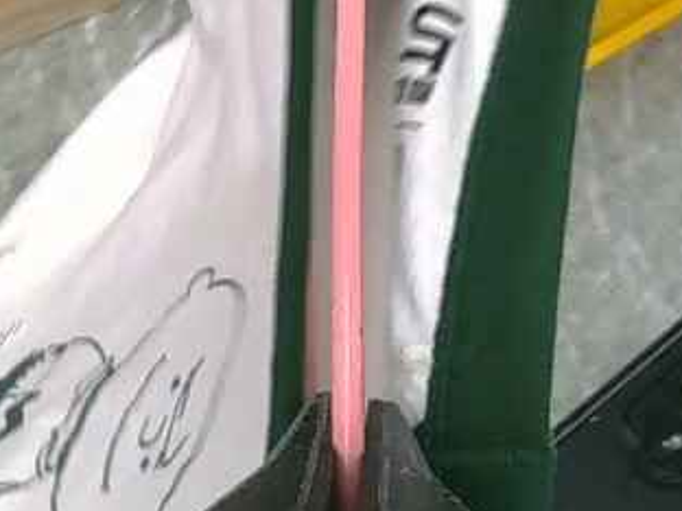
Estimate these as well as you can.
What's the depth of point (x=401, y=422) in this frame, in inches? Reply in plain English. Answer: The camera sees point (x=401, y=422) at a depth of 5.0 in.
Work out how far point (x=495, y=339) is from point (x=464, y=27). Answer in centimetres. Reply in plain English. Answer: The estimated distance from point (x=464, y=27) to point (x=495, y=339) is 6.3 cm.
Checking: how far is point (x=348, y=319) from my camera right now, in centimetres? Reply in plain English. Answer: Along the camera's viewing axis, point (x=348, y=319) is 12.9 cm out.
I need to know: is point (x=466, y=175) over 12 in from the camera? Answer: no
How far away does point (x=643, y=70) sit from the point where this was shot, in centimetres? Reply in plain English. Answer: Looking through the camera, point (x=643, y=70) is about 67.2 cm away.
